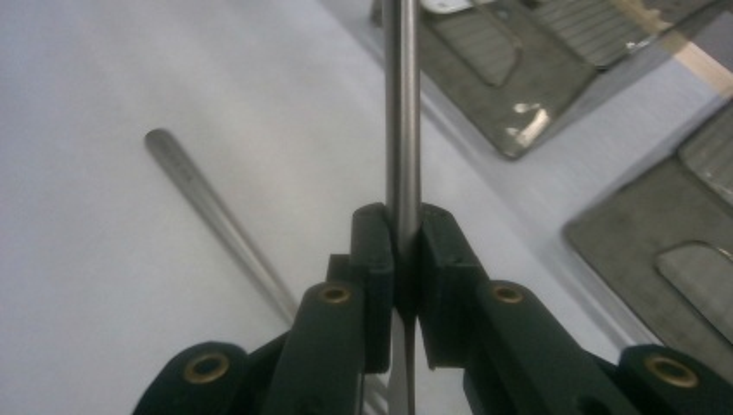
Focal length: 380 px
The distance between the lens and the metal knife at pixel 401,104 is 0.08 m.
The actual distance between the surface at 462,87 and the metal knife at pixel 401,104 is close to 0.17 m.
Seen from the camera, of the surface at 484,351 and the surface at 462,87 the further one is the surface at 462,87.
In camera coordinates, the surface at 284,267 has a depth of 0.18 m.
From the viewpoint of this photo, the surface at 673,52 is 0.31 m away.
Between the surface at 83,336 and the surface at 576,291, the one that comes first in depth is the surface at 83,336.
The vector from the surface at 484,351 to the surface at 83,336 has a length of 0.16 m.
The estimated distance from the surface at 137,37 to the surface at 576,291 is 0.29 m.
